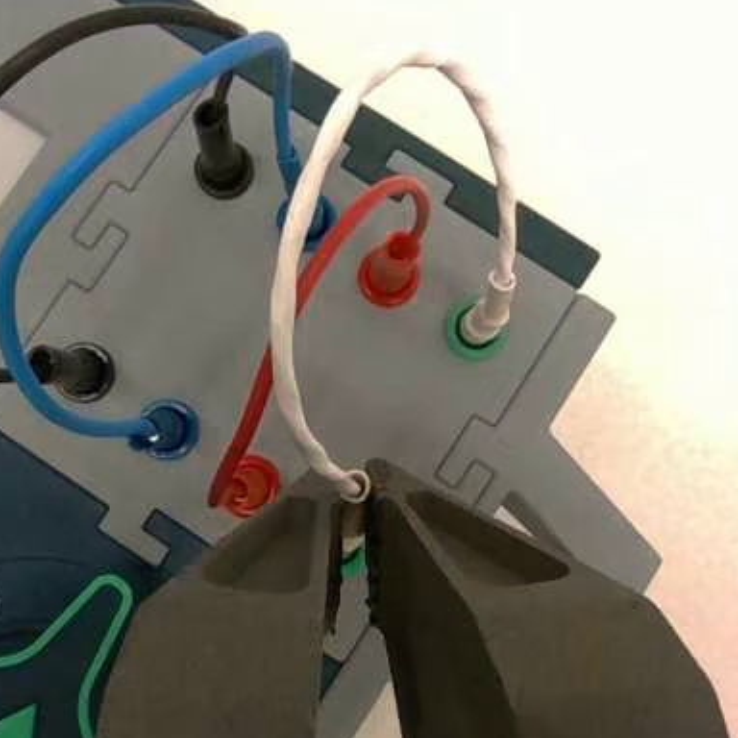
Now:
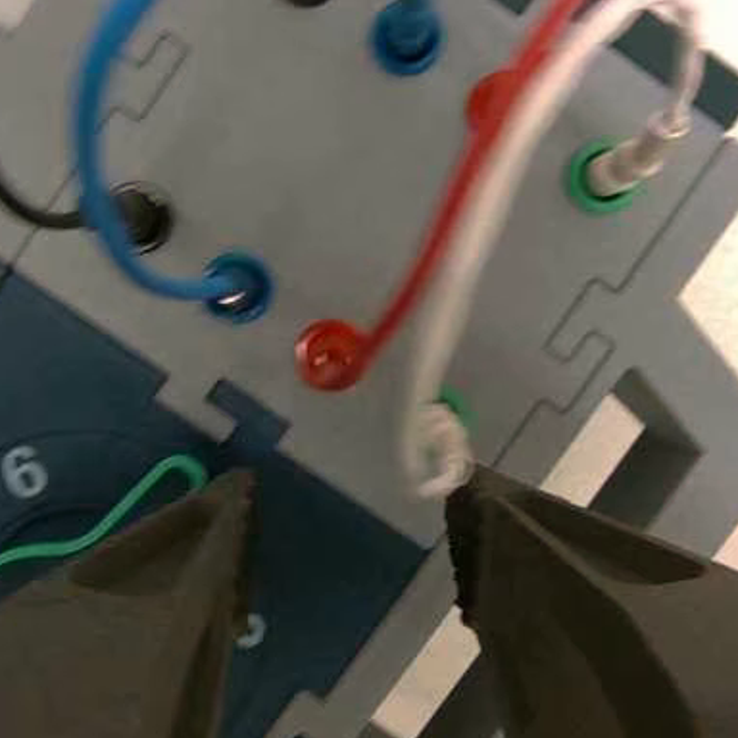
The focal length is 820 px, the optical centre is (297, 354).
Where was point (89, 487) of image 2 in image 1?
[37, 609]
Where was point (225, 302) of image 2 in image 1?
[152, 440]
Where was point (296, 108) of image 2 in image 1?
[218, 279]
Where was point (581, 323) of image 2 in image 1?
[465, 454]
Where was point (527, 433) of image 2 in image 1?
hidden
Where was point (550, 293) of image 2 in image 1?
[437, 428]
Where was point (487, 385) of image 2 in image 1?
hidden
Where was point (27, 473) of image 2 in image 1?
out of view
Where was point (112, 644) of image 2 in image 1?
on the gripper
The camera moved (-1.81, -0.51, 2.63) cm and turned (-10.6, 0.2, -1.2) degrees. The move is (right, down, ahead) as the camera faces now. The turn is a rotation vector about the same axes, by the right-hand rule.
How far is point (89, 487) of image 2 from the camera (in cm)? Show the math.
Match in image 1: (37, 609)
Lens distortion: small
Without the rotation = (37, 609) rotated by (10.6, -0.2, 1.2) degrees = (40, 445)
Disparity in x = 40 - 89 = -49 px
Pixels from centre = 40 - 297 = -257 px
Depth = (focal length × move right - pixels from centre × move ahead) / disparity = (820 × (-1.81) - (-257) × 2.63) / (-49) = (-1484.2 - (-675.91)) / (-49) = -808.29 / (-49) = 16.5 cm
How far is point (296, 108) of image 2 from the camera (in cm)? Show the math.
Match in image 1: (218, 279)
Lens distortion: small
Without the rotation = (218, 279) rotated by (10.6, -0.2, 1.2) degrees = (216, 120)
Disparity in x = 216 - 296 = -80 px
Pixels from centre = 216 - 297 = -81 px
Depth = (focal length × move right - pixels from centre × move ahead) / disparity = (820 × (-1.81) - (-81) × 2.63) / (-80) = (-1484.2 - (-213.03)) / (-80) = -1271.17 / (-80) = 15.9 cm
